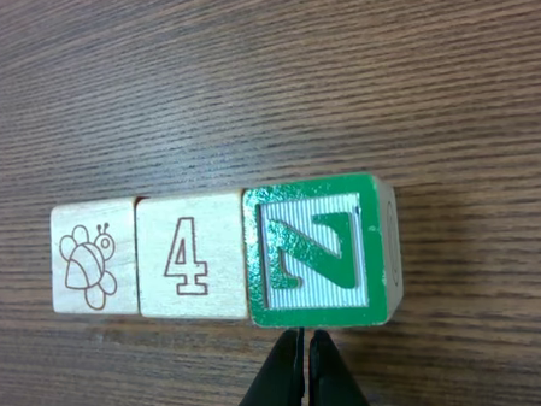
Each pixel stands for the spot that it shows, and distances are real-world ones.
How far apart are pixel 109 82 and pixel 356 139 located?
97mm

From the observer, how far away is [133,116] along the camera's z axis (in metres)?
0.14

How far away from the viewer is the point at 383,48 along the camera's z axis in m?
0.11

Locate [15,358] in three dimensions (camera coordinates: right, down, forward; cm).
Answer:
(-10.0, 6.1, 16.2)

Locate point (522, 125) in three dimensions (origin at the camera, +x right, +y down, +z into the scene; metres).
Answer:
(0.062, -0.019, 0.091)

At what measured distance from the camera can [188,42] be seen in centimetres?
13.5

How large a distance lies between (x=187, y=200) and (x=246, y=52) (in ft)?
0.19

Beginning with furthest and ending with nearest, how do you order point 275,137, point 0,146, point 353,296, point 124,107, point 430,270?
point 0,146 → point 124,107 → point 275,137 → point 430,270 → point 353,296

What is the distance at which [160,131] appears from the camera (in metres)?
0.14

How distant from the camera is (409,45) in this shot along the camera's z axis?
0.340 ft

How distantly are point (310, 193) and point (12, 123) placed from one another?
0.491 feet

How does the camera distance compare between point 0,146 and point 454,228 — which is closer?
point 454,228

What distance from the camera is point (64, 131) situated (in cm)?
15.8

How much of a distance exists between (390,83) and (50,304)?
146 millimetres

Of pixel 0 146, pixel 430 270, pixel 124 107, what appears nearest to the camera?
pixel 430 270

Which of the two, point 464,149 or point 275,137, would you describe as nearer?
point 464,149

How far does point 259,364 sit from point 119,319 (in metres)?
0.06

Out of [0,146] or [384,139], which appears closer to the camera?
[384,139]

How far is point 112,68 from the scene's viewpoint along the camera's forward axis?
0.15 m

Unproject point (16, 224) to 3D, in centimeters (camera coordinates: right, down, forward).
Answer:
(-10.2, 0.9, 16.7)

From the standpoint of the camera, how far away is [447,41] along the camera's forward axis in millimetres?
99

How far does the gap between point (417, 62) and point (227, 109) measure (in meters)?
0.06

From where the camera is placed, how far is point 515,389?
0.09 metres
